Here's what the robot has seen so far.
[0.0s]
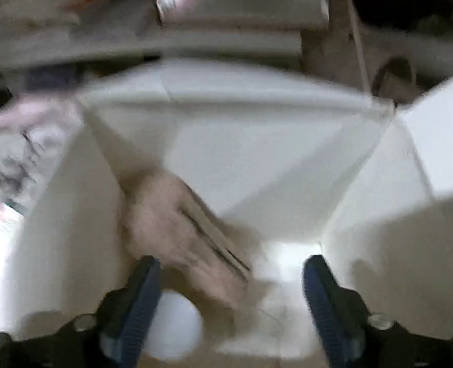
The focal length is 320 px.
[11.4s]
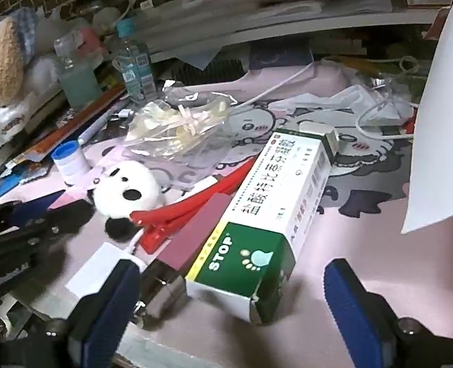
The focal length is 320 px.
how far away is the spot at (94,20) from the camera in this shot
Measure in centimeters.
That's 51.2 cm.
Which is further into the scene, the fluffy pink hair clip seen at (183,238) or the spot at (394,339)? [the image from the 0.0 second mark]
It's the fluffy pink hair clip seen at (183,238).
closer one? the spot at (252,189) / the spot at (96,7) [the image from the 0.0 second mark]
The spot at (252,189) is closer to the camera.
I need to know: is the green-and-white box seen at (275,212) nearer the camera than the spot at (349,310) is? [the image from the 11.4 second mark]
No
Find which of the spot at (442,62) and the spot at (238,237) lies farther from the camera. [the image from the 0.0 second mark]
The spot at (442,62) is further away.
